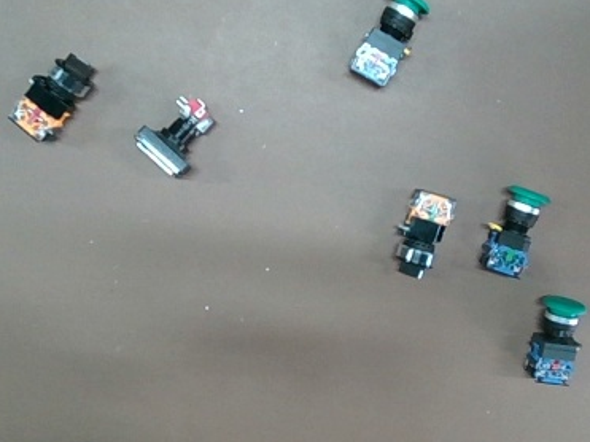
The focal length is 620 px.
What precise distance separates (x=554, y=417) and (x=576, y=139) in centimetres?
26.4

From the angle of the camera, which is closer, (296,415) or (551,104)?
(551,104)

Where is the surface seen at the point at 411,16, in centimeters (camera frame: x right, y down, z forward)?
(9.6, -16.9, 51.3)

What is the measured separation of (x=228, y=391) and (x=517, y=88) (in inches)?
15.03

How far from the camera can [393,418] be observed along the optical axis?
0.580 meters

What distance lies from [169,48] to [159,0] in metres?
0.040

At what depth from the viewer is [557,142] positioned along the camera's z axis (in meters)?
0.545

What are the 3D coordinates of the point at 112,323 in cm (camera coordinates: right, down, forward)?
(-16.9, 9.5, 57.0)

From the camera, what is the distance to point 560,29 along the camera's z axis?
20.97 inches

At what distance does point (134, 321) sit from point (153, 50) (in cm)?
24.5

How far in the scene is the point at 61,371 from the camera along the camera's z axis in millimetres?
576

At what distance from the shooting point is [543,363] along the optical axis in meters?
0.542

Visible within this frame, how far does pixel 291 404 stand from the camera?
1.898 ft

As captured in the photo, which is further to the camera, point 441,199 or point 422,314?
point 422,314

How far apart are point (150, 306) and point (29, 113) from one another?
0.196 metres

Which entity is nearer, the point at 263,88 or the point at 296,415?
the point at 263,88

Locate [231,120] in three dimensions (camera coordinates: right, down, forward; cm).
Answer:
(-5.6, -8.8, 54.5)

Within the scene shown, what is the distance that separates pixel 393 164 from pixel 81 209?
28.2 centimetres

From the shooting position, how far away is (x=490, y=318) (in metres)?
0.566

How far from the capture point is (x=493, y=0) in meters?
0.530

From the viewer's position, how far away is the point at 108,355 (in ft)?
1.883
